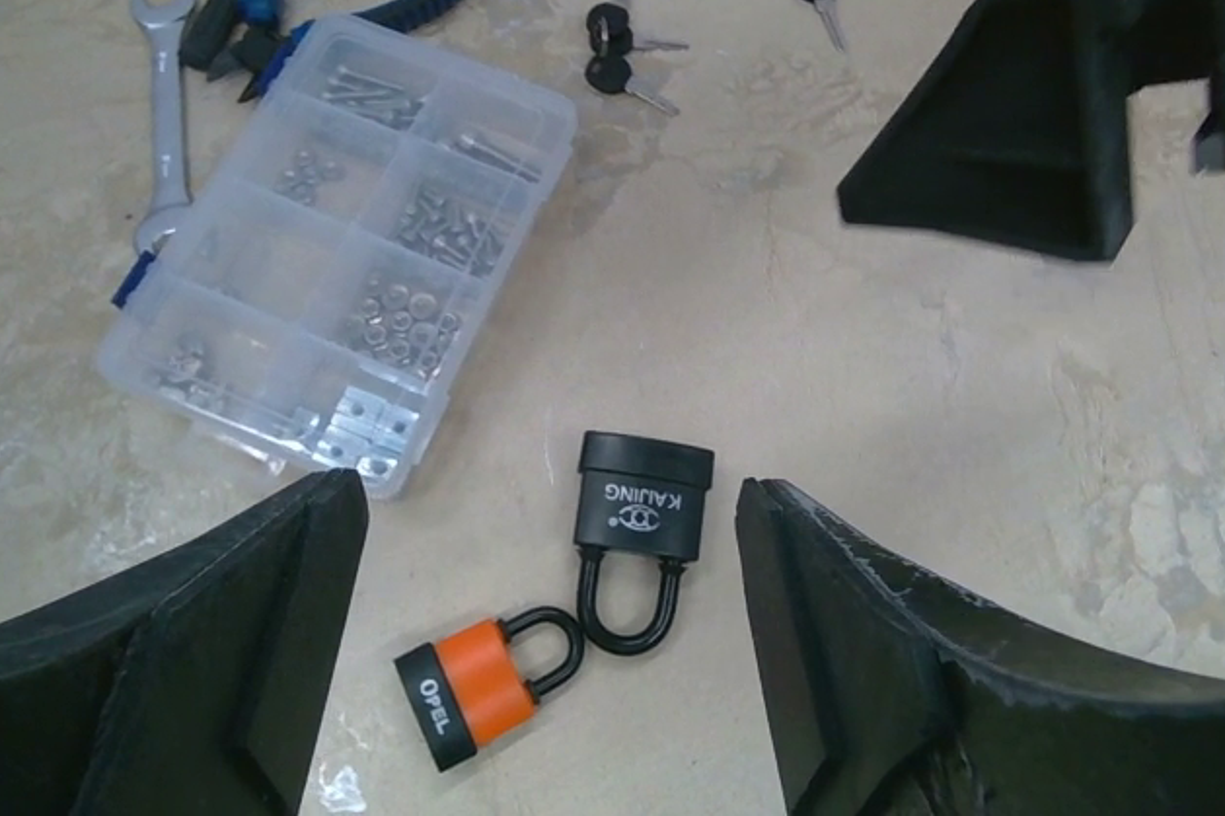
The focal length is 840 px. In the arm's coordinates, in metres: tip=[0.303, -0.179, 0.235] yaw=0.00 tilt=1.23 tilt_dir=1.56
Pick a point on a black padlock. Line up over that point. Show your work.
Black padlock: pixel (645, 476)
Going straight down, the gripper lands at: (546, 611)
Offset right in the image ≈ 0.039 m
Offset up in the image ≈ 0.053 m
Image right, in the arm's axes = (cos(yaw), sin(yaw)) = (cos(0.00), sin(0.00)) = (1.000, 0.000)
Image up, in the arm's axes = (-sin(yaw), cos(yaw)) = (0.000, 1.000)
Move = offset right × image right + offset up × image up = 0.039 × (1.000, 0.000) + 0.053 × (0.000, 1.000) = (0.039, 0.053) m
Goal = tip + move = (0.303, -0.179) + (0.039, 0.053) = (0.342, -0.126) m
Distance to move = √(0.039² + 0.053²) = 0.066 m
Lined up to begin with (within 0.02 m)? 0.066 ≥ 0.02, so no
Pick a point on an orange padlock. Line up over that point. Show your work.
Orange padlock: pixel (474, 698)
Going straight down, the gripper lands at: (546, 611)
Offset right in the image ≈ -0.027 m
Offset up in the image ≈ -0.033 m
Image right, in the arm's axes = (cos(yaw), sin(yaw)) = (cos(0.00), sin(0.00)) = (1.000, 0.000)
Image up, in the arm's axes = (-sin(yaw), cos(yaw)) = (0.000, 1.000)
Move = offset right × image right + offset up × image up = -0.027 × (1.000, 0.000) + (-0.033) × (0.000, 1.000) = (-0.027, -0.033) m
Goal = tip + move = (0.303, -0.179) + (-0.027, -0.033) = (0.276, -0.212) m
Distance to move = √((-0.027)² + (-0.033)²) = 0.043 m
Lined up to begin with (within 0.02 m)? 0.043 ≥ 0.02, so no
